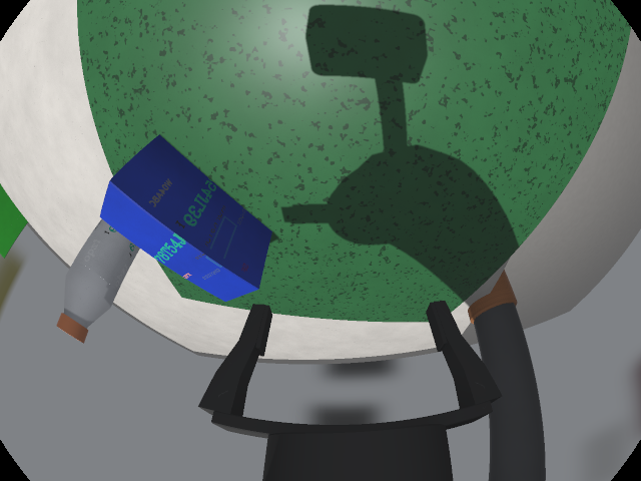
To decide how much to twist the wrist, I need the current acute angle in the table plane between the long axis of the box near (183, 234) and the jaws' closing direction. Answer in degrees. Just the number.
56
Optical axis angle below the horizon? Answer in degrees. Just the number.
42
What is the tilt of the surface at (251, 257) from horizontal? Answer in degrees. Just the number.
90
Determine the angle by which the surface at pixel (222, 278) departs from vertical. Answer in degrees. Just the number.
90
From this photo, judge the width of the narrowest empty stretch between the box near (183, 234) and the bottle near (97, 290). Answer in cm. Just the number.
4.3
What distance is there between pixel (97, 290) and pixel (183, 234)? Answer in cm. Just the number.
10.4
